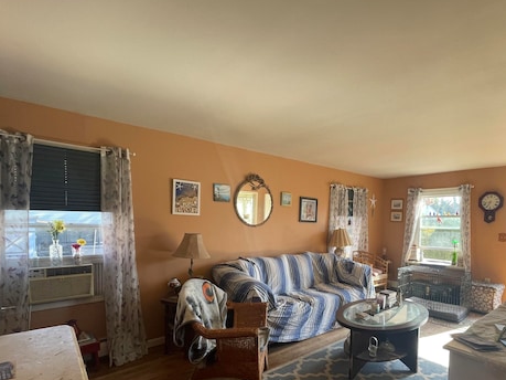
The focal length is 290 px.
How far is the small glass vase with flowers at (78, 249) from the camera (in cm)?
271.5
